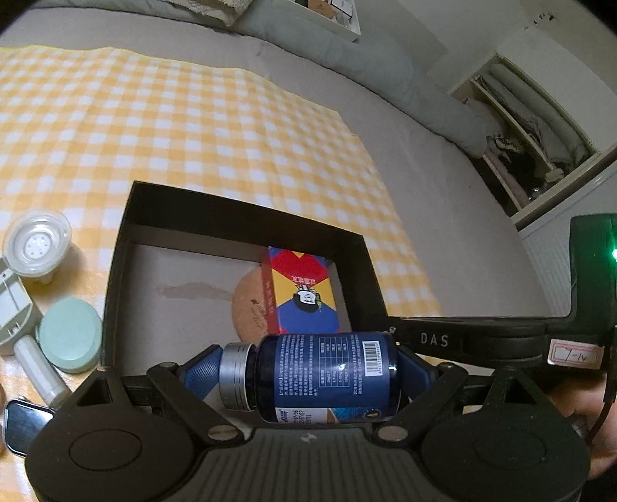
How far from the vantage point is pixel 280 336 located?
14.2 cm

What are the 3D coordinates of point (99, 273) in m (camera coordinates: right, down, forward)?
(-0.157, -0.006, 0.177)

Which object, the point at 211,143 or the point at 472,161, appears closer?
the point at 211,143

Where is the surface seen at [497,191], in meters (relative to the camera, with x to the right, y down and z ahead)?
(0.925, -0.442, 1.136)

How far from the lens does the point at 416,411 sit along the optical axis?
0.226ft

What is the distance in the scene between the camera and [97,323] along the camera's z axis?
152 mm

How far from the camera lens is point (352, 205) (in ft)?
1.36

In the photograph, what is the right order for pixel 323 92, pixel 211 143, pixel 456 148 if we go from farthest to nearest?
pixel 456 148 → pixel 323 92 → pixel 211 143

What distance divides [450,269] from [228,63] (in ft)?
1.98

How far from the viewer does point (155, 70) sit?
1.044ft

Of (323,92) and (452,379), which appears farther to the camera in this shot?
(323,92)

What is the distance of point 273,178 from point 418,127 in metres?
0.93

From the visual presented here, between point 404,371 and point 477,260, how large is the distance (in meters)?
0.62

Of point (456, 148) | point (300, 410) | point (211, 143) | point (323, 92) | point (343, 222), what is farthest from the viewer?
point (456, 148)

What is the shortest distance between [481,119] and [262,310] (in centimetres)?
164.0

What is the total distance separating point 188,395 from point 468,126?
1499 mm

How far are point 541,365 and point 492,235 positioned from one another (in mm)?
870

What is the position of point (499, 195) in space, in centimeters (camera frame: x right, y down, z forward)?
(92.9, -41.7, 112.7)

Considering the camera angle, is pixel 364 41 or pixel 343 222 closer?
pixel 343 222

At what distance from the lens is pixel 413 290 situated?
397 mm

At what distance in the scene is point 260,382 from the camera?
0.417 ft

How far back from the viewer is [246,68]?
1.532ft

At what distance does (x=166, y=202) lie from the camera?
178 mm
